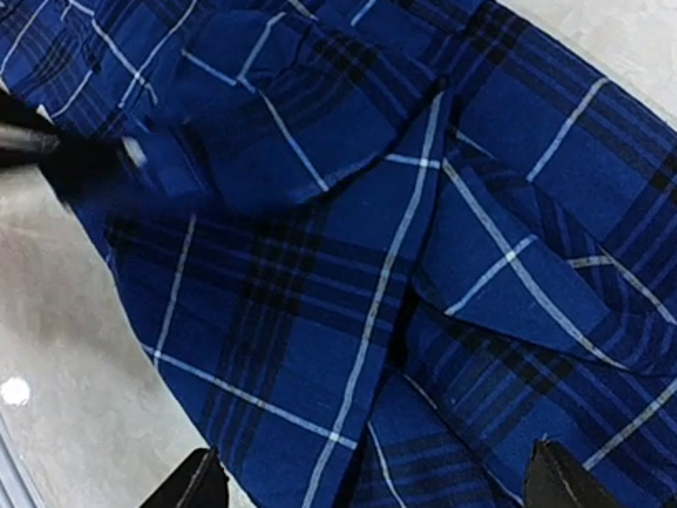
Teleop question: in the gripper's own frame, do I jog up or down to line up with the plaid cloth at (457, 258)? It's down.
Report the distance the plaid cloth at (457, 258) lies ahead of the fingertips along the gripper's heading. Roughly 13.5 centimeters.
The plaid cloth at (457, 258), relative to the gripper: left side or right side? Confirmed: right.
